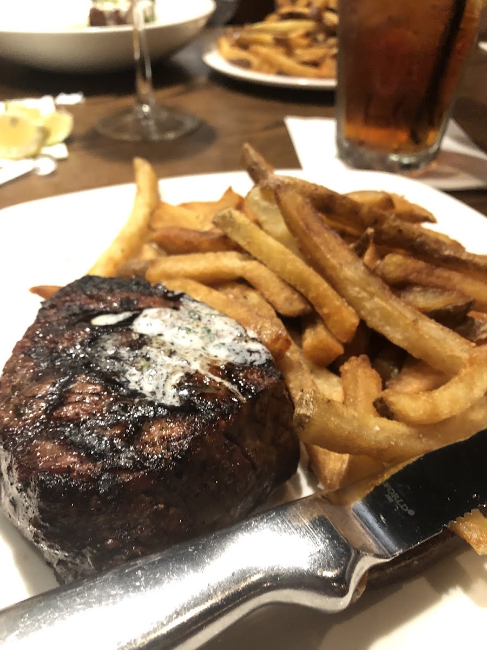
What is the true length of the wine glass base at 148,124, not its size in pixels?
About 8 cm.

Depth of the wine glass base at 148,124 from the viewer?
Maybe 59 cm.

